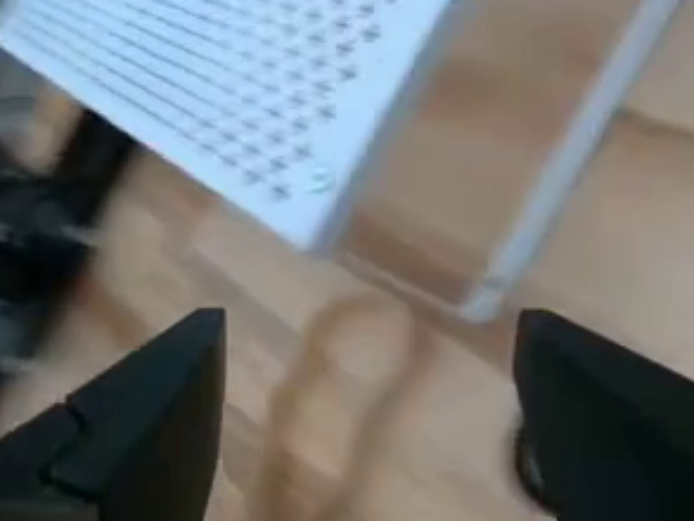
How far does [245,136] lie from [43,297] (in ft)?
1.070

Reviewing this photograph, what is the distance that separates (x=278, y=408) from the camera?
1.375 ft

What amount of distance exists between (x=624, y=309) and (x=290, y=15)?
18.3 centimetres

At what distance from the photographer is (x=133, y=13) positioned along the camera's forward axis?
35.6 centimetres

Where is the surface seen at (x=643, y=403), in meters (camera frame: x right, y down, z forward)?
(0.029, 0.014, 0.078)

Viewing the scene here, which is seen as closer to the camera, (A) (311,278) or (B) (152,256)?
(A) (311,278)

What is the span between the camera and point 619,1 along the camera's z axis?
369mm

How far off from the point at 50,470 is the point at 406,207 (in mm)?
353

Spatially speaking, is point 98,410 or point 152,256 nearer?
point 98,410

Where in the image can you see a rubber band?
(323, 394)

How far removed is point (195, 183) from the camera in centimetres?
50.9

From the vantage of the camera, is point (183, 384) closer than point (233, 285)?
Yes

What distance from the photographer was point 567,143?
0.362 metres

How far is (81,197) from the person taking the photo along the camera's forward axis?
22.04 inches

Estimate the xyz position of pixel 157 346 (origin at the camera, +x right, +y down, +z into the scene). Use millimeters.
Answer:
(-22, 10, 89)

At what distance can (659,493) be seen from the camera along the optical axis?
7.4cm

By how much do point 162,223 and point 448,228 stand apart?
0.714 feet

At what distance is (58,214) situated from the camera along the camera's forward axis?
542mm
